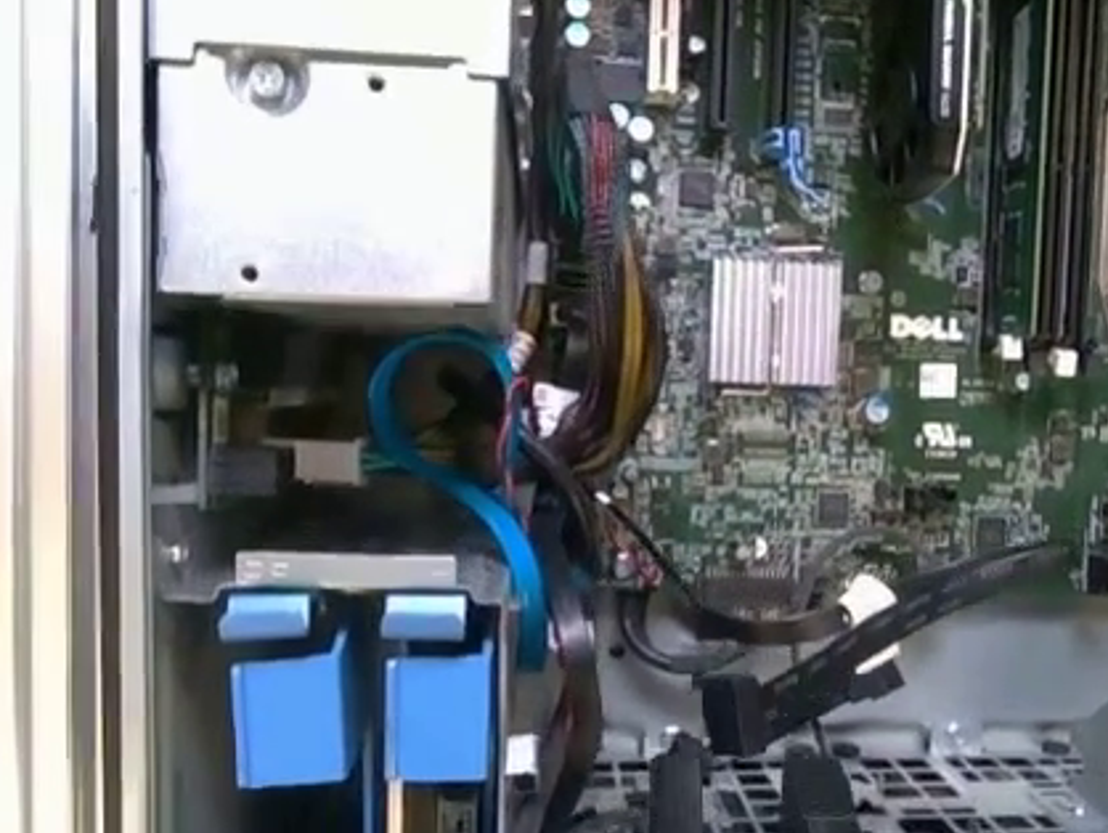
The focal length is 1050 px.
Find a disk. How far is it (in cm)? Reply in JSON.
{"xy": [300, 714], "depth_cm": 21.3}
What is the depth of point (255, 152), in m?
0.195
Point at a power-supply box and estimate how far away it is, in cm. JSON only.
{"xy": [330, 171], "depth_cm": 19.6}
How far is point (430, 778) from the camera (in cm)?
21.7
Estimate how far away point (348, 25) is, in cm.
19.3
